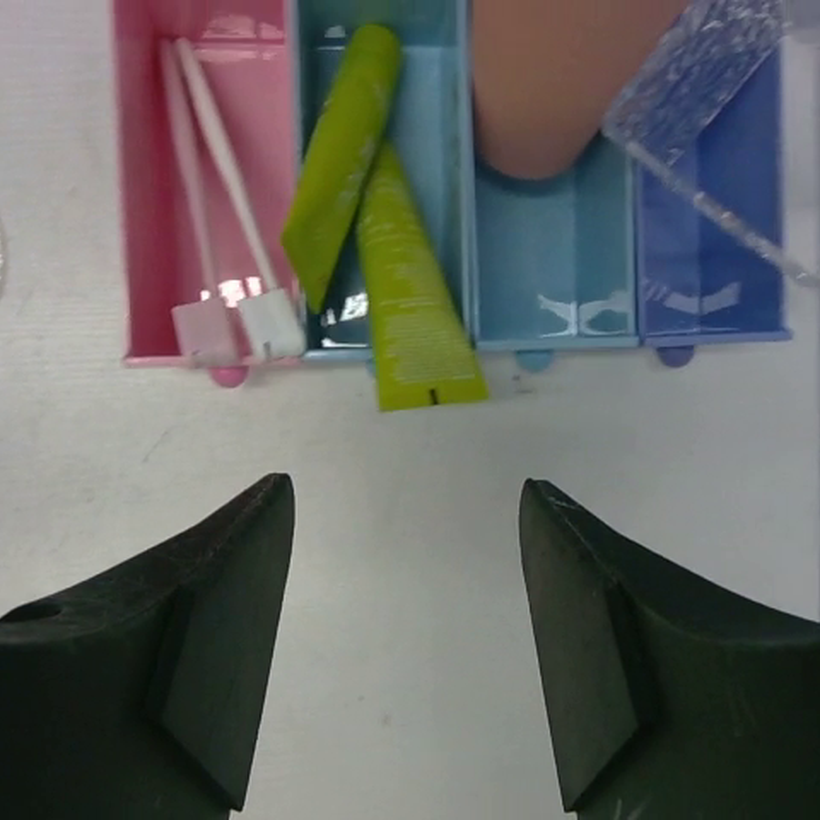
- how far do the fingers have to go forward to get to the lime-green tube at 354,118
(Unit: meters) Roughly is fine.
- approx. 0.21 m
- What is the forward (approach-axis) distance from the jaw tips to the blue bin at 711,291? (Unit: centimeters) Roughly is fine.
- approx. 21 cm
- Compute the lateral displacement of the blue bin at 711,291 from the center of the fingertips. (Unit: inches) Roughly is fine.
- 7 in right
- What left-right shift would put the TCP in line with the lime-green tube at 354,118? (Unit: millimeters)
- 25 mm left
